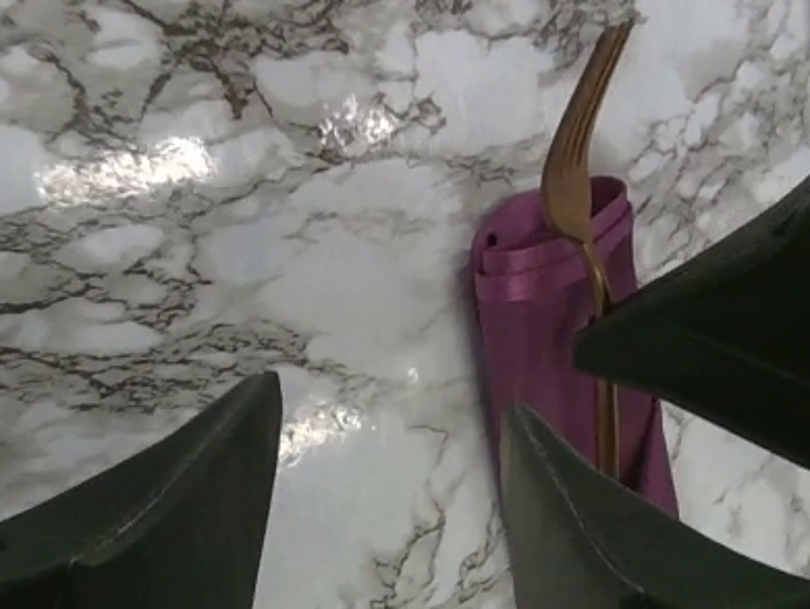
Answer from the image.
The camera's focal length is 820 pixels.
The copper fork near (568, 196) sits 11 centimetres from the gripper's fingertips.
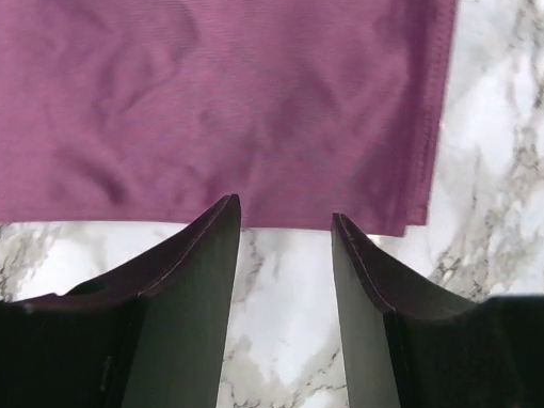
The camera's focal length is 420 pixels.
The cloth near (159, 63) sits 10 centimetres from the gripper's fingertips.
